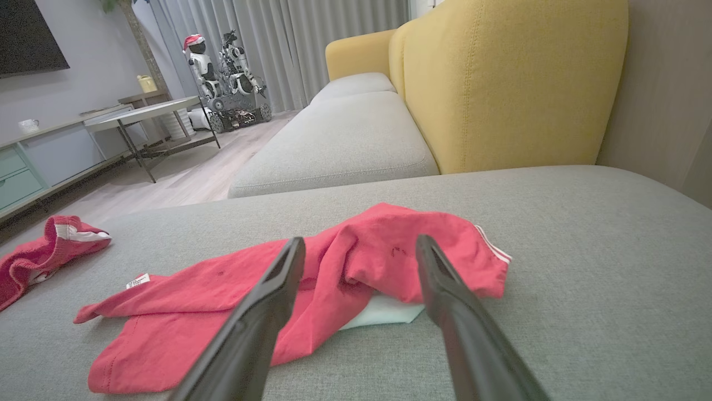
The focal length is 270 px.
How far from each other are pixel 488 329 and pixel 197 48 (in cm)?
414.1

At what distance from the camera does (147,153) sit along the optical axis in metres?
2.360

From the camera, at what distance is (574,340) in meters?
0.206

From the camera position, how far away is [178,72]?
11.609 ft

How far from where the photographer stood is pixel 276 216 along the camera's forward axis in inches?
16.86

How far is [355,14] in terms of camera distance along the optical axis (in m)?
3.140

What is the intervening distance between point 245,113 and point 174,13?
155.4 cm

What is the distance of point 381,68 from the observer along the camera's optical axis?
8.469 feet

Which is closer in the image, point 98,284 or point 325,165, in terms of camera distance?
point 98,284

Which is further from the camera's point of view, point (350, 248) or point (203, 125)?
point (203, 125)

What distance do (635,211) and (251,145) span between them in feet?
8.341

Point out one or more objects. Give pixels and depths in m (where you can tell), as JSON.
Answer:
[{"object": "table", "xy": [145, 111], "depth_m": 1.883}, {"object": "red garment", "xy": [311, 278]}]

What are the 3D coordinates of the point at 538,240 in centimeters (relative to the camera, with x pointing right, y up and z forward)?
(20.1, -1.9, 29.8)

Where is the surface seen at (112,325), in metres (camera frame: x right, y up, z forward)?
(-0.268, -0.113, 0.291)

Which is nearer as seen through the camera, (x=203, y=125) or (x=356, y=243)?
(x=356, y=243)

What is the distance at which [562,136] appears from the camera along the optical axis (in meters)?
0.530

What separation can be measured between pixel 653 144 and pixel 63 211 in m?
2.868

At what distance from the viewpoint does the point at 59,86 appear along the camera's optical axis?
2.134 meters
